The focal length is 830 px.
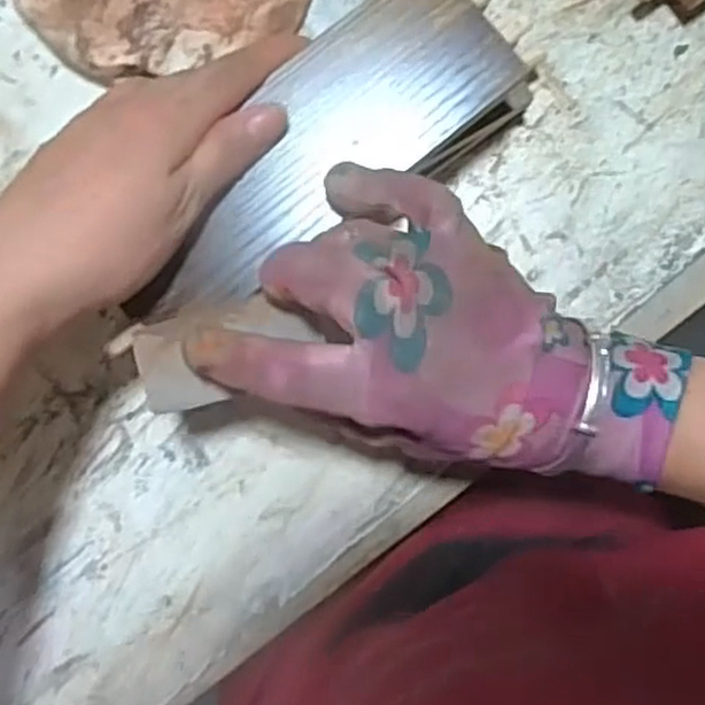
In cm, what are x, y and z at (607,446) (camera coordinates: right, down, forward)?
(9.4, 3.4, 30.3)

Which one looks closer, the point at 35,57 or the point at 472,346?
the point at 472,346

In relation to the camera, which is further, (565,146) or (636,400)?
(565,146)

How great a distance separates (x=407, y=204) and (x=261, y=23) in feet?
0.496

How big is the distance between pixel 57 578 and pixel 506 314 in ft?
0.833

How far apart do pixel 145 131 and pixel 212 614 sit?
0.229 m

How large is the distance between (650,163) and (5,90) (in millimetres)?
319

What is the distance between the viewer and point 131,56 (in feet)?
1.249

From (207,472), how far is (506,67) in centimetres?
23.2

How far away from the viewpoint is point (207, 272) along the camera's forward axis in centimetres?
33.3

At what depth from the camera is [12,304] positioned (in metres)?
0.266

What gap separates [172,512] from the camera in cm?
41.3

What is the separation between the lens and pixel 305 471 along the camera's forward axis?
0.406 m

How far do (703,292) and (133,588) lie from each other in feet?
1.015

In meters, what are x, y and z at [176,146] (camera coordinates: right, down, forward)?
(-0.063, -0.075, 0.302)

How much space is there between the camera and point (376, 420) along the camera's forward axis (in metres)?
0.286

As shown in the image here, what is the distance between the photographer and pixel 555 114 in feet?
1.315

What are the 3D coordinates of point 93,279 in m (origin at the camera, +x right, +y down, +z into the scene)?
(-0.085, -0.026, 0.286)

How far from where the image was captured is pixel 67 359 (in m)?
0.411

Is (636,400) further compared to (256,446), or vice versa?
(256,446)

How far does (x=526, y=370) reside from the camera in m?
0.291
